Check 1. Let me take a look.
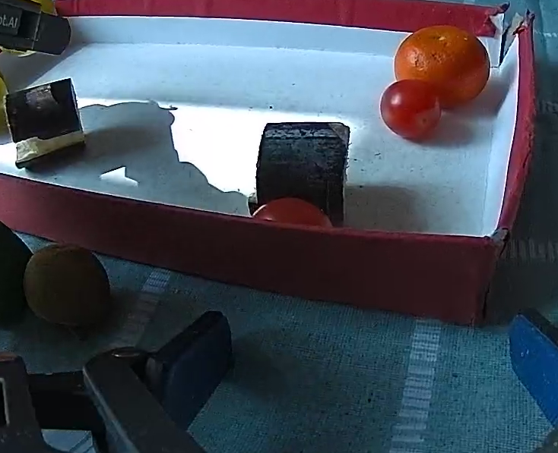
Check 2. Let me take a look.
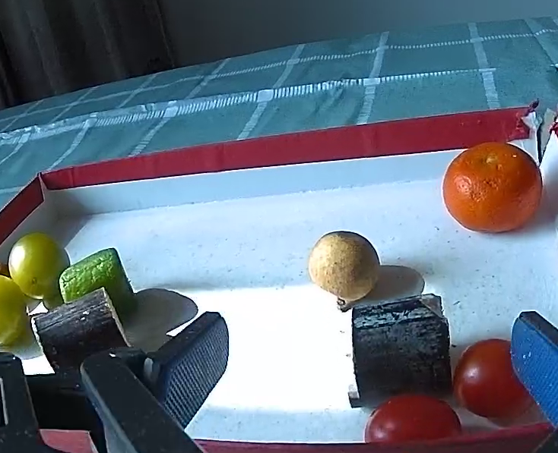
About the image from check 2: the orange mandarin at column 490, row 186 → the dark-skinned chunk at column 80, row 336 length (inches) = 6.9
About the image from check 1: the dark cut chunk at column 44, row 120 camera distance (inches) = 9.3
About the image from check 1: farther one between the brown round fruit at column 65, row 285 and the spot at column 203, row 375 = brown round fruit at column 65, row 285
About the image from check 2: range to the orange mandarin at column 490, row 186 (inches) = 8.9
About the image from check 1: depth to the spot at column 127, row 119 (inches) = 10.9
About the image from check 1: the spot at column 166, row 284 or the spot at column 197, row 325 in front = spot at column 197, row 325
